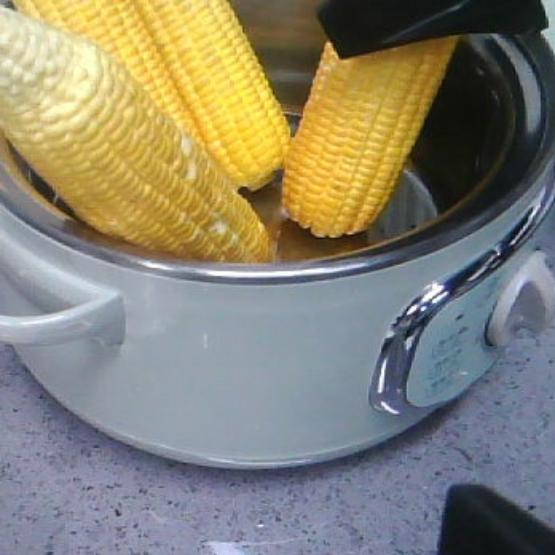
<question>Does the extended centerline of the gripper come within 30 millimeters of the pot at [297, 359]?</question>
<answer>no</answer>
<question>The corn at [366, 112] sits on which side of the fingers, left or right?</question>
<answer>right</answer>
<question>Would the jaws have to travel up or down in the wrist-cam image to be aimed directly at the corn at [366, 112]?</question>
<answer>up</answer>
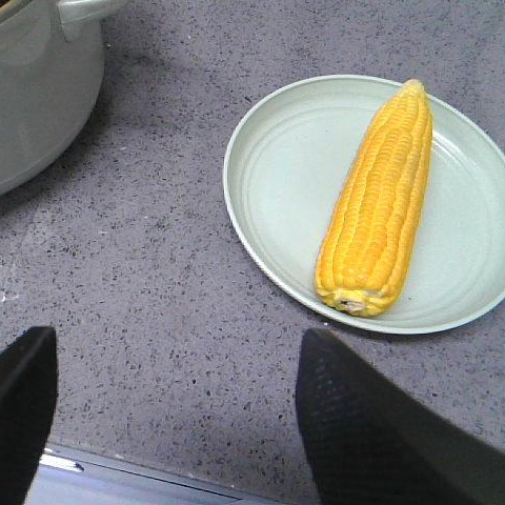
<question>Does the extended centerline of the gripper come within 40 millimeters of the cream plate at [290, 152]?</question>
<answer>no</answer>
